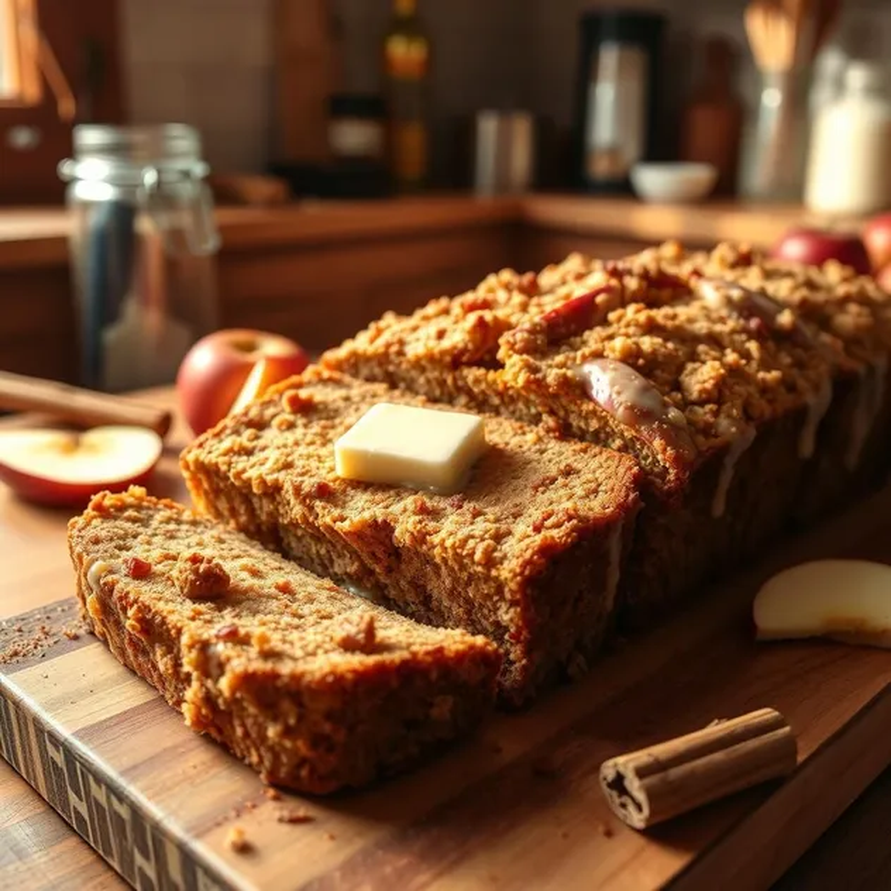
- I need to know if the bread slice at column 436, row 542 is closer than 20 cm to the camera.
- No.
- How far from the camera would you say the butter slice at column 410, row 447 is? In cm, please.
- 35.5 cm.
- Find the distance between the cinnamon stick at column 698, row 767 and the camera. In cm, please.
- 30.5 cm.
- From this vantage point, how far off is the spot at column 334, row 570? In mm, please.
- 365 mm.
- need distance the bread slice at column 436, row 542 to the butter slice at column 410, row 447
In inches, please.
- 1.1 in.
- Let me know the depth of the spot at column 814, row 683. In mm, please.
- 347 mm.
